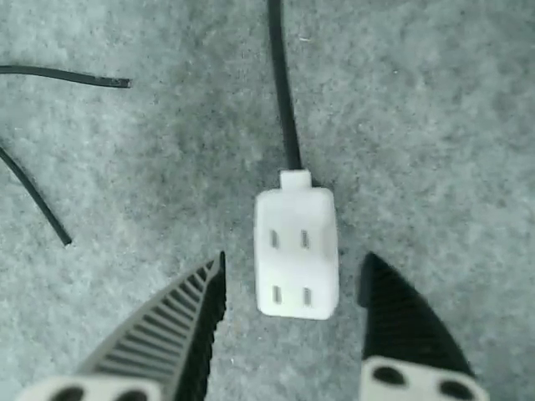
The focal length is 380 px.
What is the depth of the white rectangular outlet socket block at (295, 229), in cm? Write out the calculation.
True size ~ 5.6 cm
Edges: (293, 171), (298, 317)
Apparent size = sqrt((298 - 293)**2 + (317 - 171)**2) = 146 px
Distance = focal length * true size / apparent size = 380 * 5.6 / 146 = 14.6 cm
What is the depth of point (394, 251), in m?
0.149
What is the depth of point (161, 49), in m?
0.164
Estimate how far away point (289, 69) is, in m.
0.150
